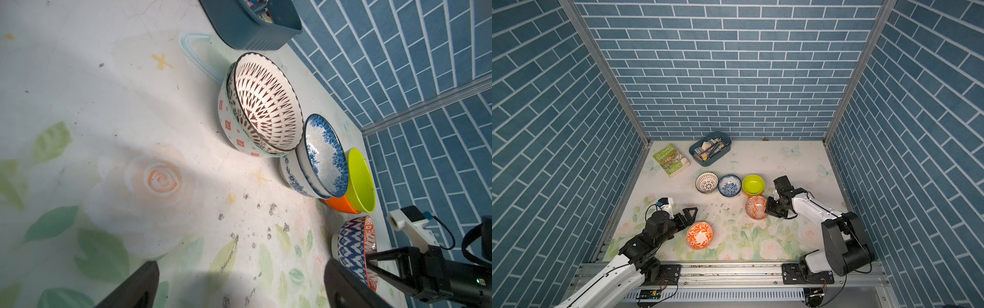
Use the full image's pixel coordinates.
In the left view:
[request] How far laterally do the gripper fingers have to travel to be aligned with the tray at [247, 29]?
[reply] right: 1.2 cm
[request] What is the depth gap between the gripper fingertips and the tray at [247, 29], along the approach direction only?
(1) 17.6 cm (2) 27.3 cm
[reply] (2) 27.3 cm
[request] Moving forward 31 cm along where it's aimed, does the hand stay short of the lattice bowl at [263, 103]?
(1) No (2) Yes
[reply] (1) No
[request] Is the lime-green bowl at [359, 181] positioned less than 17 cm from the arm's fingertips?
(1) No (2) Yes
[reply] (1) No
